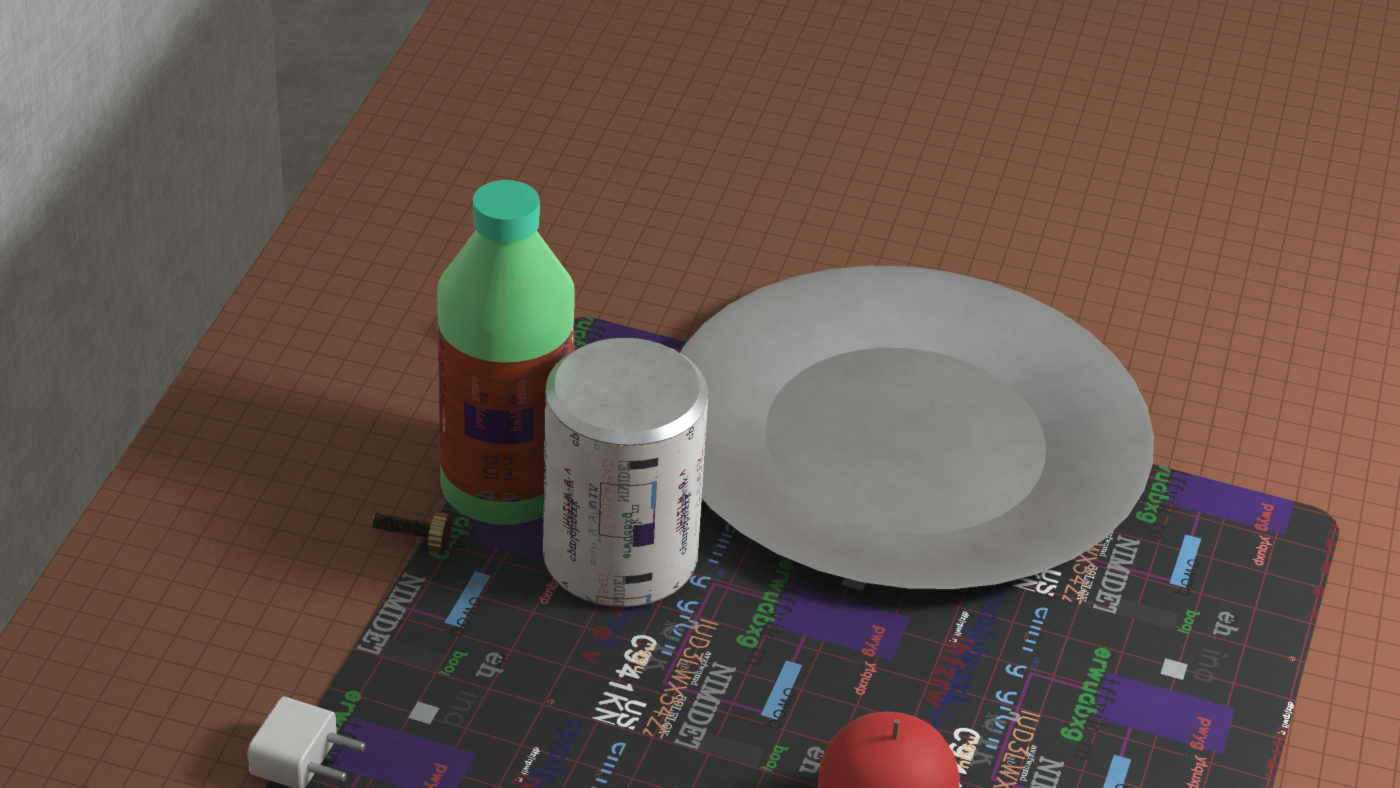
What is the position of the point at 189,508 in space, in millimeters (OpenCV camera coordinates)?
(-248, 56, 1356)

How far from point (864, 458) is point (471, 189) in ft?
1.00

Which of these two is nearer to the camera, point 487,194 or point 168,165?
point 487,194

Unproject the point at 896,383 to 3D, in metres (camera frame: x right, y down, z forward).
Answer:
(0.102, -0.005, 1.445)

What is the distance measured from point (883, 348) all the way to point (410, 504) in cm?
27.0

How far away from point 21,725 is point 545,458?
26.3 centimetres

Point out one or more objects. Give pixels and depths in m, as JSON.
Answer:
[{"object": "can", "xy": [623, 471], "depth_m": 1.255}, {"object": "bottle", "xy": [500, 357], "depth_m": 1.287}]

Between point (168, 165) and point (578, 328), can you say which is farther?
point (168, 165)

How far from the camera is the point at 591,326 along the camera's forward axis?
58.05 inches

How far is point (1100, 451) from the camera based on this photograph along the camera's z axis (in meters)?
1.40

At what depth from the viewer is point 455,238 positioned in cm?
152.9

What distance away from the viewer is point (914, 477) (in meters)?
1.39

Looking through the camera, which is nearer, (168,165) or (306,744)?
(306,744)

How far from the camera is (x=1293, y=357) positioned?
148.5 centimetres

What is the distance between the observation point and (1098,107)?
5.430 ft

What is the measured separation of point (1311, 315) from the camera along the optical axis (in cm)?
151.3

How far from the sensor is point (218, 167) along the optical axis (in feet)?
6.78

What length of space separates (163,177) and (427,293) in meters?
0.54
